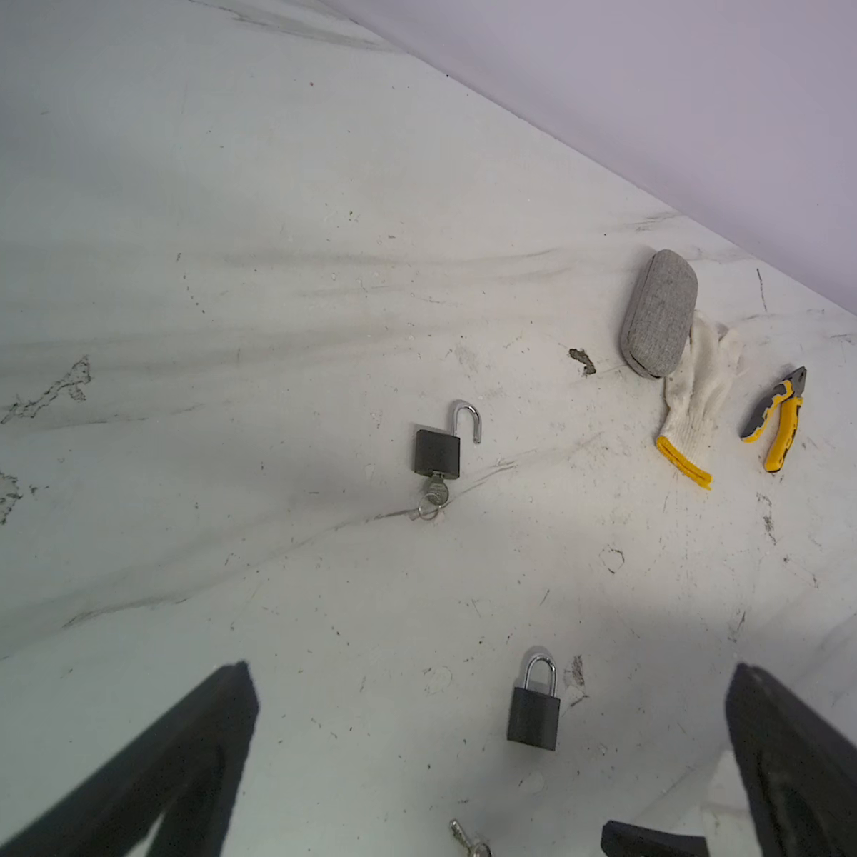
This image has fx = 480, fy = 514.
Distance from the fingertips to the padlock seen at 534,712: 241 millimetres.
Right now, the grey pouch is 430 millimetres from the gripper tips.
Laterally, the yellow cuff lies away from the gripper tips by 179 millimetres right.
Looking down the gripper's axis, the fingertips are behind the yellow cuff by 324 millimetres.
